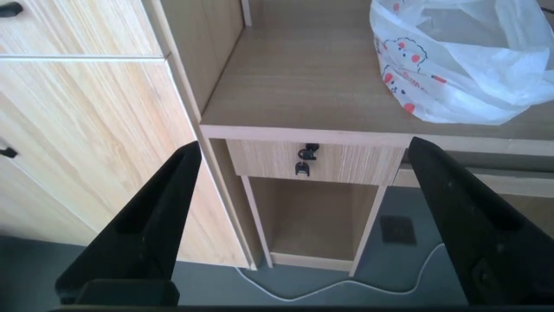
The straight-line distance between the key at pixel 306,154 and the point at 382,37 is 216 millimetres.
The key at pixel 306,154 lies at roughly 460 millimetres from the camera.
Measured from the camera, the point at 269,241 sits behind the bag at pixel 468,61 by 518 millimetres.
